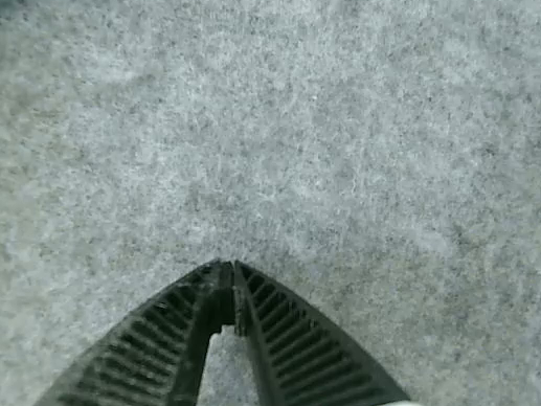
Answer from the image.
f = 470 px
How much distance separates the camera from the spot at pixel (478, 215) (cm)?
It's roughly 17.1 cm from the lens.

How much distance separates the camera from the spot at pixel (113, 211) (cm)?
It's roughly 16.9 cm from the lens.

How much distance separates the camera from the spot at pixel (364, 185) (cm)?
It's roughly 17.2 cm from the lens.

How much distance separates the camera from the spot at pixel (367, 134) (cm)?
It's roughly 17.3 cm from the lens.

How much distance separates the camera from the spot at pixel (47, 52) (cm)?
It's roughly 17.3 cm from the lens.

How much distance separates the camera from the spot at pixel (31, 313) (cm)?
It's roughly 16.5 cm from the lens.

